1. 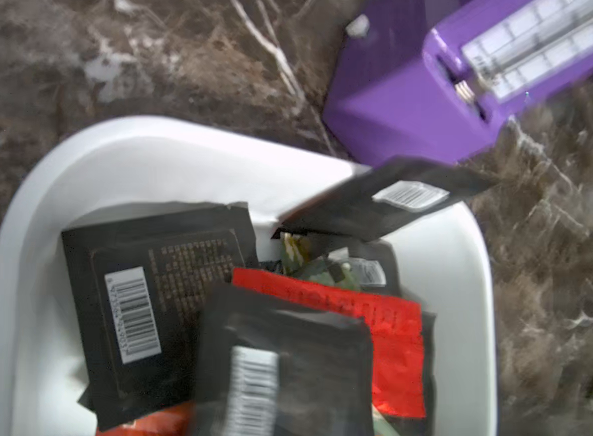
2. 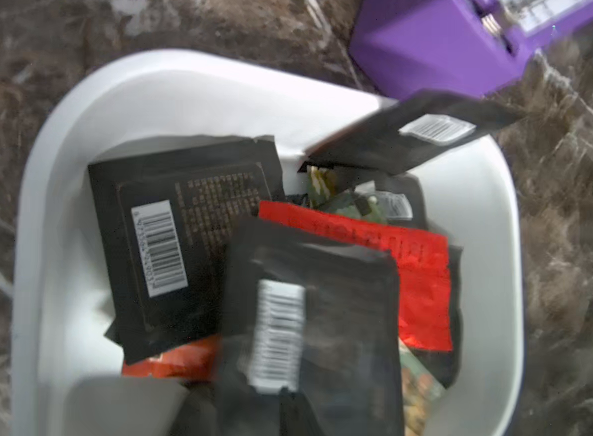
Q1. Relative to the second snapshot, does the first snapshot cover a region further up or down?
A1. up

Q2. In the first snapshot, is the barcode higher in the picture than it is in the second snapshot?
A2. no

